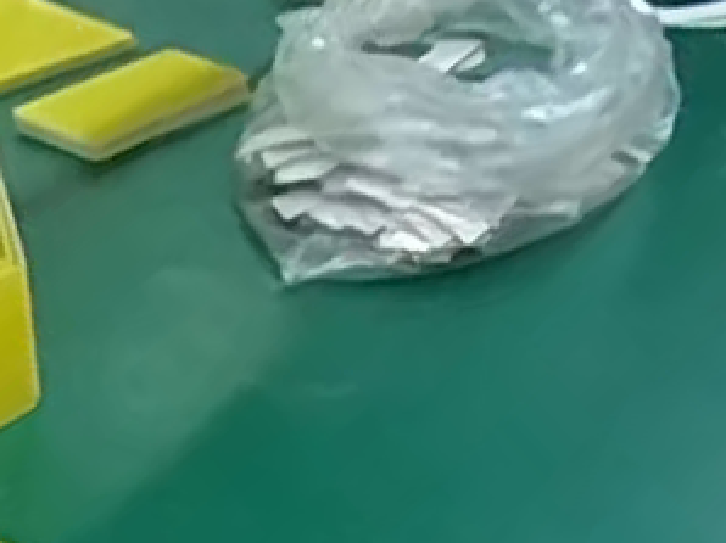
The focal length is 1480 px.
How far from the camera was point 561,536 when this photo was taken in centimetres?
57.7

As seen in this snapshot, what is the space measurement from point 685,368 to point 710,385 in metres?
0.023

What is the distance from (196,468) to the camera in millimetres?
610

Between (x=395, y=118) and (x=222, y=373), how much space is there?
157mm

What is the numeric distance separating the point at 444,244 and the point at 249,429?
17.6 cm

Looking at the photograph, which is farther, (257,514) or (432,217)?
(432,217)

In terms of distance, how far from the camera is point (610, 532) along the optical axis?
1.873ft

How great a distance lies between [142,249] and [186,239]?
24 millimetres

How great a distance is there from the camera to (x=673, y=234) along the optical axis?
0.844 m

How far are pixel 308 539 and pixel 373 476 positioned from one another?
0.050 meters

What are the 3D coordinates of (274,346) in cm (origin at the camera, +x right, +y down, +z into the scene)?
(-4.2, 3.6, 69.1)

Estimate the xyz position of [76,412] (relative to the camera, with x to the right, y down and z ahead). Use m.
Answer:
(-0.125, 0.062, 0.645)

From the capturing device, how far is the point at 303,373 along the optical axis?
0.670 meters

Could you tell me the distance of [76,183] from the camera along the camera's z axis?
85.0 centimetres

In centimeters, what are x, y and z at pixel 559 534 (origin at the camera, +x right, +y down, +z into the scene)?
(7.8, 10.4, 57.8)

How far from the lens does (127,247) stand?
31.59 inches

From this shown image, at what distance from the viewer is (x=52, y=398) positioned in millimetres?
647

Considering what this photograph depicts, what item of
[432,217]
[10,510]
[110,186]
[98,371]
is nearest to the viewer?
[10,510]

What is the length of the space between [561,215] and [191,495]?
1.025 ft

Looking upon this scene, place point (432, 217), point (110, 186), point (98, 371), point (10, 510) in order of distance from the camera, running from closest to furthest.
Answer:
point (10, 510)
point (98, 371)
point (432, 217)
point (110, 186)

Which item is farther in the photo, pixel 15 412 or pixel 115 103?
pixel 115 103

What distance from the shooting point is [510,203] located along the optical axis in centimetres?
78.7

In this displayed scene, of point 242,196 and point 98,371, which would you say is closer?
point 98,371
